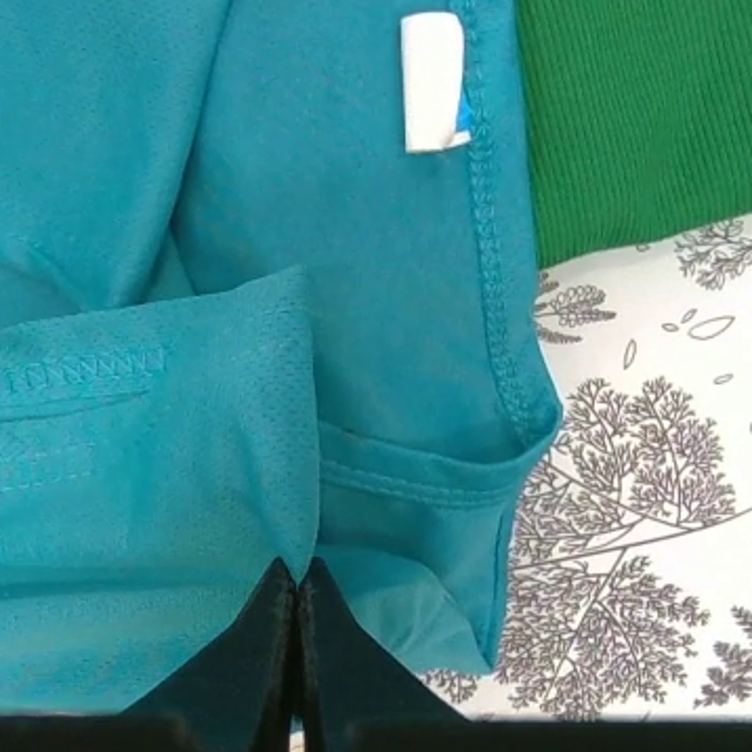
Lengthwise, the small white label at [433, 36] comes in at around 0.026 m.
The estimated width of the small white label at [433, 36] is 0.011 m.
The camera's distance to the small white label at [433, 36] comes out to 0.159 m.
